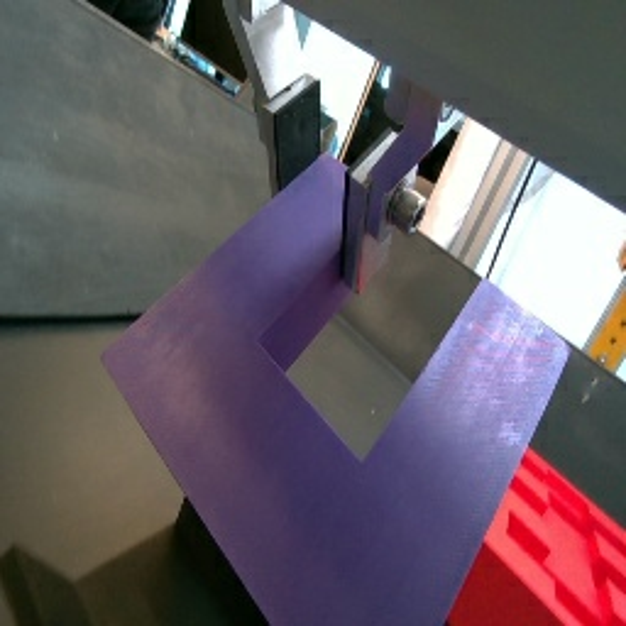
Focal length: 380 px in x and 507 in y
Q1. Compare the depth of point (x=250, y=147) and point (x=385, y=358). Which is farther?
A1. point (x=385, y=358)

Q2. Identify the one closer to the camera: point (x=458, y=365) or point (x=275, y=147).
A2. point (x=458, y=365)

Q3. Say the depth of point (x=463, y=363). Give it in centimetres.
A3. 15.7 centimetres

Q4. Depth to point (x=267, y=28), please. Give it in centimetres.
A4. 18.0 centimetres

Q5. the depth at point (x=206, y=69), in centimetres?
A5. 296.8 centimetres

